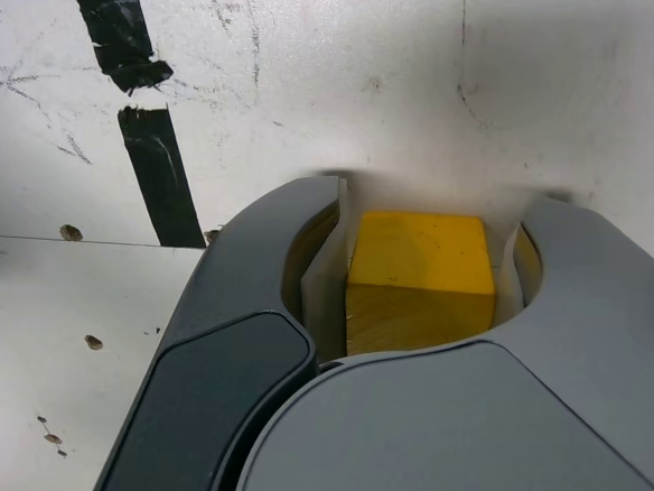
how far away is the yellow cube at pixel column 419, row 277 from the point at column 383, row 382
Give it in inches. 2.3 inches
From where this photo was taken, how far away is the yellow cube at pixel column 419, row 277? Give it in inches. 4.5 inches
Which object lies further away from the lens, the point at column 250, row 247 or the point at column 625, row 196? the point at column 625, row 196
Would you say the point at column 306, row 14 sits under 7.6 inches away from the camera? yes
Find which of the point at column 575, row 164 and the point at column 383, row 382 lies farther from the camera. the point at column 575, row 164
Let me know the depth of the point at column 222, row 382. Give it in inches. 2.6 inches
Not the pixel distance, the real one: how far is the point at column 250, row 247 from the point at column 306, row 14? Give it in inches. 2.7 inches
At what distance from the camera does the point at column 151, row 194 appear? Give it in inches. 6.2 inches
